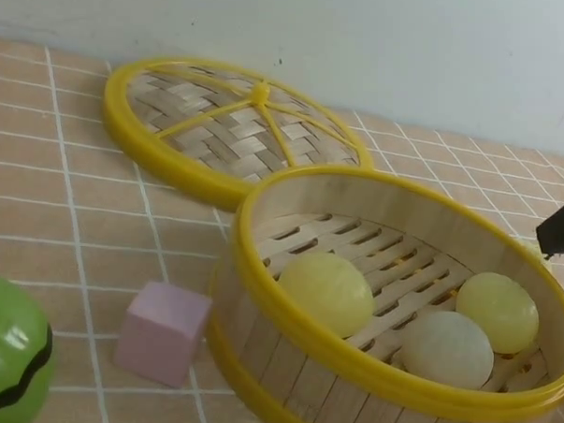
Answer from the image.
what depth is point 259,103 at
I need it in millimeters. Answer: 690 millimeters
What distance separates point 143,118 from the camera (millimeters)? Answer: 641 millimeters
Where along the depth axis is point 111,47, counting from the camera (millimeters)? Answer: 756 millimeters
How far is point 542,228 from me, looking through this camera (millimeters)? Answer: 592 millimeters
point 67,81 vs point 80,263, which is further away Answer: Point 67,81
